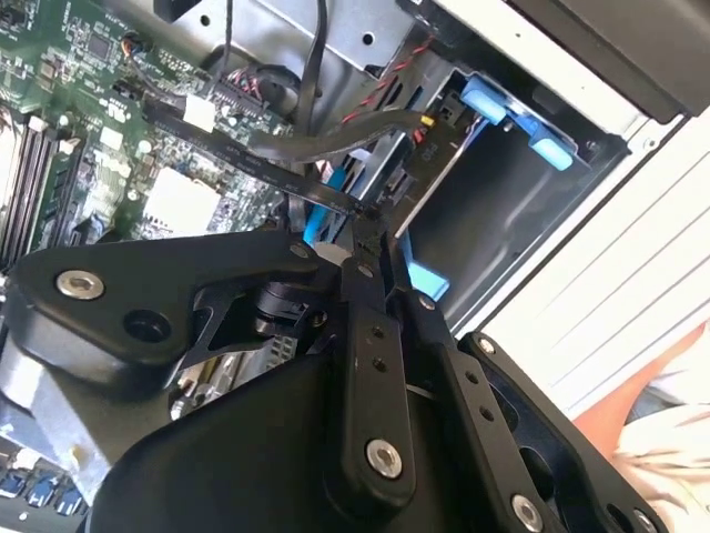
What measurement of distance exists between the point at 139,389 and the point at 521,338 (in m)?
0.396

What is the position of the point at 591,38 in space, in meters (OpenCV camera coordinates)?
(0.072, -0.069, 0.132)

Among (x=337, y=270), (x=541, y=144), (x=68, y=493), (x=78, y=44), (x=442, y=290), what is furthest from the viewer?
(x=68, y=493)

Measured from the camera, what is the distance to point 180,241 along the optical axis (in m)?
0.090

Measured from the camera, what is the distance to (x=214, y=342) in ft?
0.323

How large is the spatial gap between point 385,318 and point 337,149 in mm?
68

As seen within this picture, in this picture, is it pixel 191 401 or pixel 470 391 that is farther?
pixel 191 401

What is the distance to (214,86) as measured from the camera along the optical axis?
279 millimetres

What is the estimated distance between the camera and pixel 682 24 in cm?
13.0

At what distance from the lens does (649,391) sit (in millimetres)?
663

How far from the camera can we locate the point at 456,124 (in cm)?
16.5

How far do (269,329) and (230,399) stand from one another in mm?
36

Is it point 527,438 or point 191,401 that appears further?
point 191,401

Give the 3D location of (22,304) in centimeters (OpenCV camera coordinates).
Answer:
(-4.8, 0.6, 6.3)

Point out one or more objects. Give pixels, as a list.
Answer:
- flat black cable [333,136]

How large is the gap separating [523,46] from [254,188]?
0.729ft

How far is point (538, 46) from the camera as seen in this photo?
0.133 m

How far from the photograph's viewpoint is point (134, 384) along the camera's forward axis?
6.6cm
